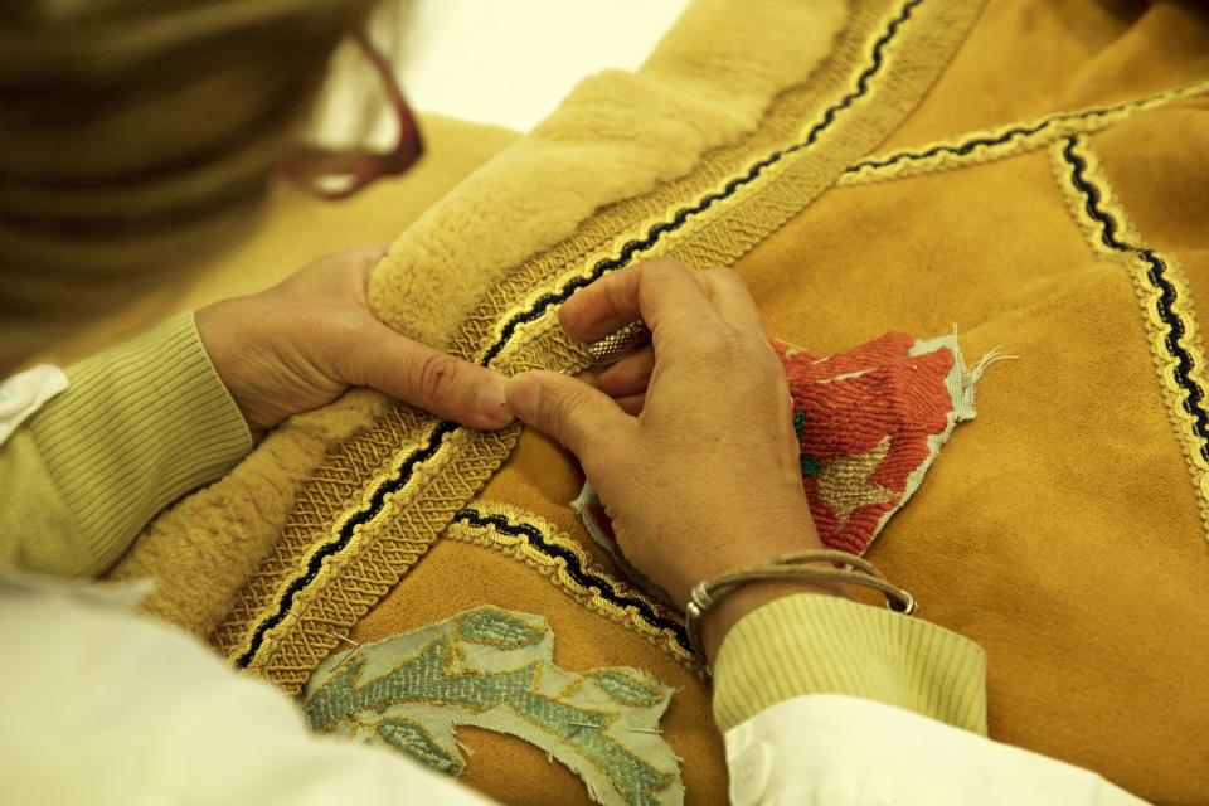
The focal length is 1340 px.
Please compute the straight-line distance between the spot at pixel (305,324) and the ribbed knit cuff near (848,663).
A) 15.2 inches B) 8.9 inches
B
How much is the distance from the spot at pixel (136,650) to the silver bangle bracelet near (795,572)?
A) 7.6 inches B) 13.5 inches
A
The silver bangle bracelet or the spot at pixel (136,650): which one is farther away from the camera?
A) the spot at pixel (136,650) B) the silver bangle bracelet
B
